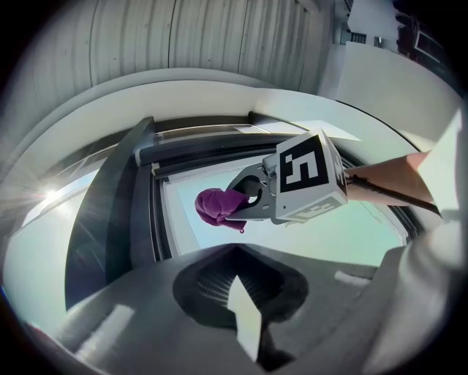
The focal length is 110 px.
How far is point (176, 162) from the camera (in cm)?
23.7
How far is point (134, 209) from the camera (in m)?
0.126
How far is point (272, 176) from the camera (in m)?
0.146
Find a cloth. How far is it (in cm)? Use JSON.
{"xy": [216, 207], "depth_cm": 18.8}
